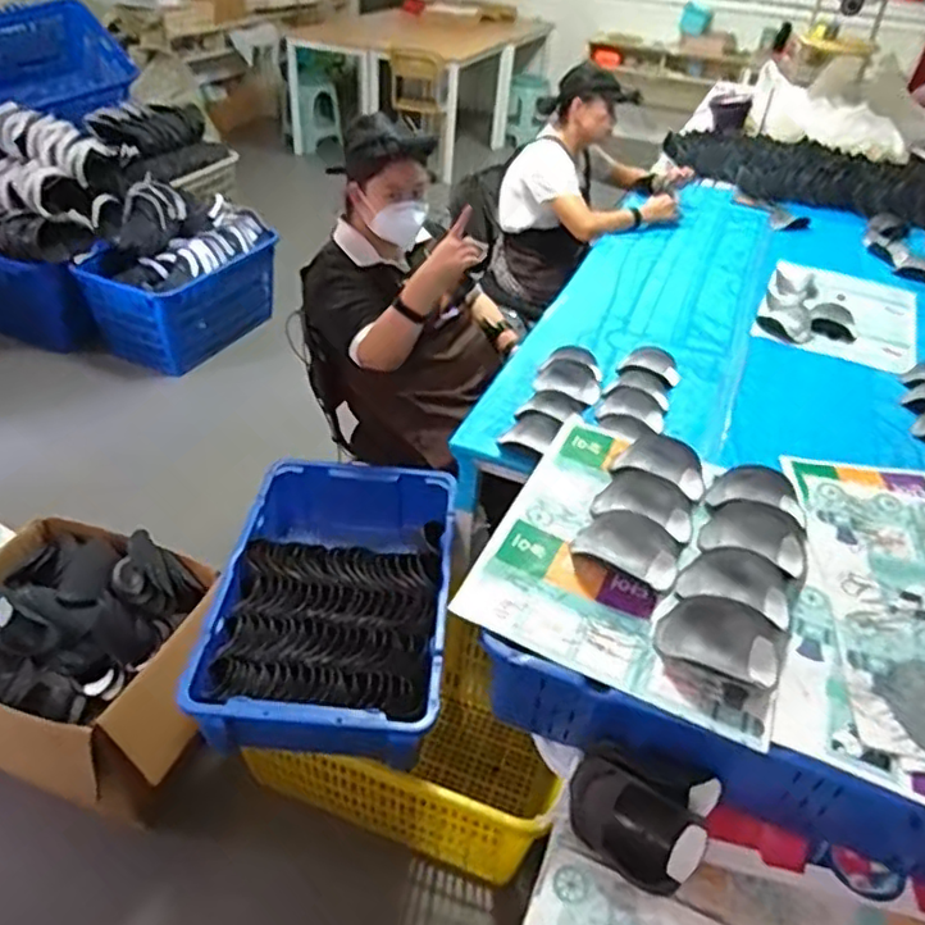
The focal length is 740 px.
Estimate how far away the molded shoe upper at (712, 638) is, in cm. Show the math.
Edges: (658, 619), (783, 666)
Actual span ≈ 16.2 cm
Span in the image = √((783 - 658)² + (666 - 619)²) = 134 px
Distance = focal length · actual span / span in the image = 740 · 16.2 / 134 = 89.5 cm
